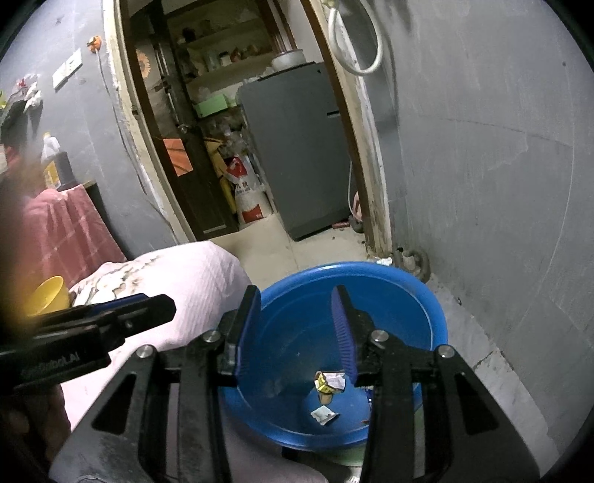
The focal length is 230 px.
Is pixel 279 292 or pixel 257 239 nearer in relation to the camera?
pixel 279 292

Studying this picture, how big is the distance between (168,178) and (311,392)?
77.4 cm

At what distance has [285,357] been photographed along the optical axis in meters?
0.365

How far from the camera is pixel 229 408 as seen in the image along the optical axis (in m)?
0.175

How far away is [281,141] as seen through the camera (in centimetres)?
99.0

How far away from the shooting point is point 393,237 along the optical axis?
2.893 feet

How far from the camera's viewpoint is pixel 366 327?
0.086m

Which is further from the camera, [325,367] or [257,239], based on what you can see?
[257,239]

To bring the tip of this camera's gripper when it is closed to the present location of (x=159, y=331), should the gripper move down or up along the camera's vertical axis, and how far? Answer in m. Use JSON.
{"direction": "down", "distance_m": 0.058}

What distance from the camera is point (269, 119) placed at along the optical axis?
0.933 meters

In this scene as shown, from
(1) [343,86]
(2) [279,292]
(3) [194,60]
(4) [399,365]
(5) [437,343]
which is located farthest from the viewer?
(3) [194,60]

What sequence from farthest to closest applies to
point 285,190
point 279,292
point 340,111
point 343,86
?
point 285,190 → point 340,111 → point 343,86 → point 279,292

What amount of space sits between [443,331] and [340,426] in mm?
304

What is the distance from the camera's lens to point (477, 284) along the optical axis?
50.1 centimetres

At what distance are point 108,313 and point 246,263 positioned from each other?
3.898ft

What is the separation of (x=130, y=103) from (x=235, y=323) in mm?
804

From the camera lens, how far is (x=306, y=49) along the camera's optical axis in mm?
1151

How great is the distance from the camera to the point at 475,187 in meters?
0.422

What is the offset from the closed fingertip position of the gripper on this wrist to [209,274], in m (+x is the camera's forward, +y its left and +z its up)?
(0.158, 0.112, -0.014)

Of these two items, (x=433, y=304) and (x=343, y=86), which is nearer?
(x=433, y=304)

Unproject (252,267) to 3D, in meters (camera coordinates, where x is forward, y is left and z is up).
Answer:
(1.208, 0.217, -0.165)

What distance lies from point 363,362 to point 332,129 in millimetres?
1109

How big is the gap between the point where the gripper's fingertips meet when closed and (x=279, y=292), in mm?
223

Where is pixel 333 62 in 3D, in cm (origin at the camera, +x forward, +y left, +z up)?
(59.3, -13.7, 58.4)

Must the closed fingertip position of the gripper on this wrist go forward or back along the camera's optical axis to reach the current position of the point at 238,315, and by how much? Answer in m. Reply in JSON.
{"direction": "back", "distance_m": 0.037}

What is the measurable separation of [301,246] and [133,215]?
2.730 feet

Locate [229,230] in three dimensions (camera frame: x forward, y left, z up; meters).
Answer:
(1.630, 0.459, 0.046)
